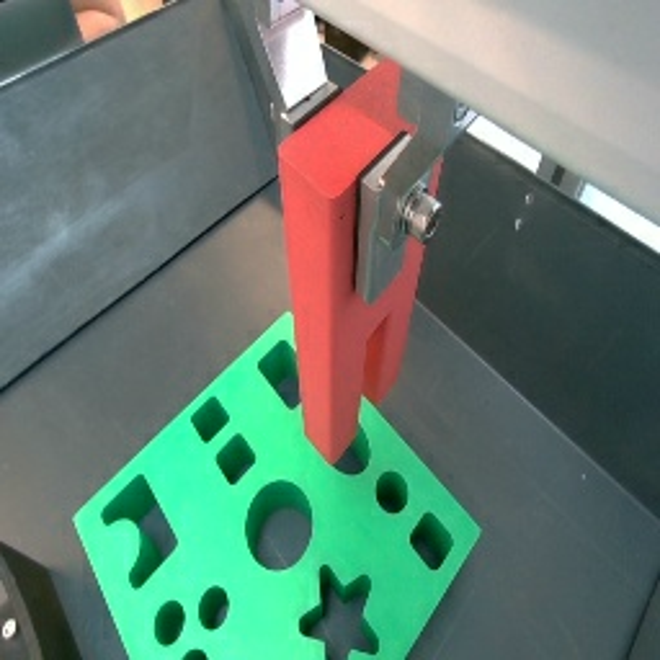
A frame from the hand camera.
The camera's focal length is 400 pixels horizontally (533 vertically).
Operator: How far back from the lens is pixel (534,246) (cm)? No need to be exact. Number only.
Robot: 36
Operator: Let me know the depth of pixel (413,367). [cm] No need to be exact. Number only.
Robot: 44
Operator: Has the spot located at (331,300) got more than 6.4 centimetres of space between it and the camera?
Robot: yes
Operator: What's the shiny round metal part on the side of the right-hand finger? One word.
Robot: Bolt
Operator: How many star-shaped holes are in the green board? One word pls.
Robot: One
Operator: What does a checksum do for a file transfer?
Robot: It lets you check that the data wasn't corrupted along the way.
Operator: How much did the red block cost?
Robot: Can't tell its price from a photo.
